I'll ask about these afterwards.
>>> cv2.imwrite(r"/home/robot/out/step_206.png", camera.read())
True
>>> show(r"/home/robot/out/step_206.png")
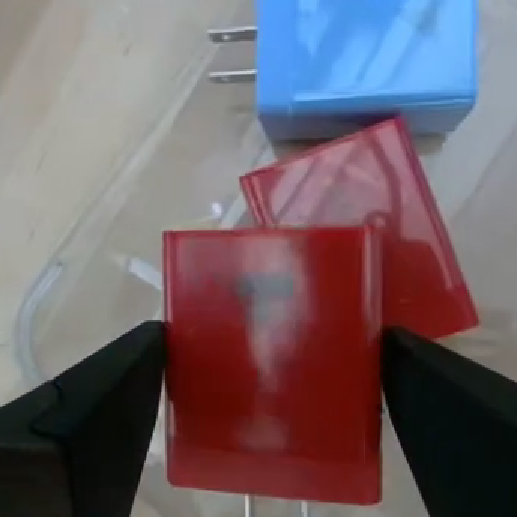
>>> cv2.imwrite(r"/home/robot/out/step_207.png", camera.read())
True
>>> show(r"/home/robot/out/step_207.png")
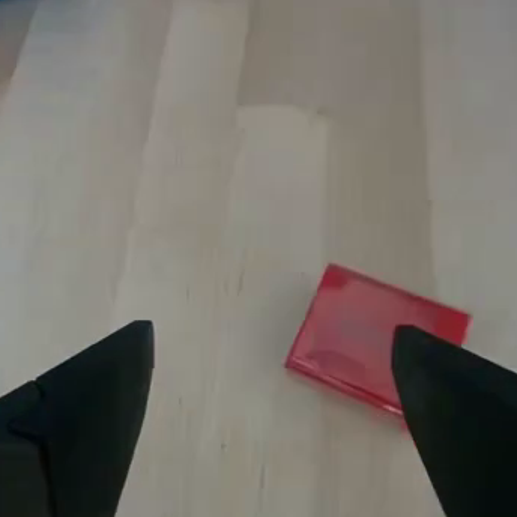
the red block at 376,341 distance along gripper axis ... 5.9 cm.
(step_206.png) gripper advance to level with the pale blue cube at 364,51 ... 3.9 cm.
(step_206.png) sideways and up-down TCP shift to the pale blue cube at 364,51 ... Right: 2.5 cm / up: 6.3 cm.
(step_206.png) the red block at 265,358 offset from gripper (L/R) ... Left: 0.2 cm.
